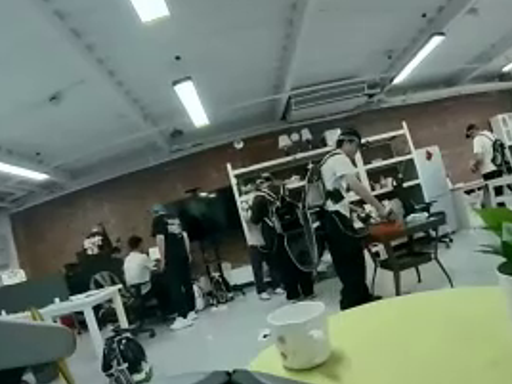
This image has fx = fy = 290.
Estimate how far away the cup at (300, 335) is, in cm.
45.9
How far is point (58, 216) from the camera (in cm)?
489.8
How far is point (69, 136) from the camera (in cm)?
371.4
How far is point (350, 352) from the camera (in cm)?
43.5
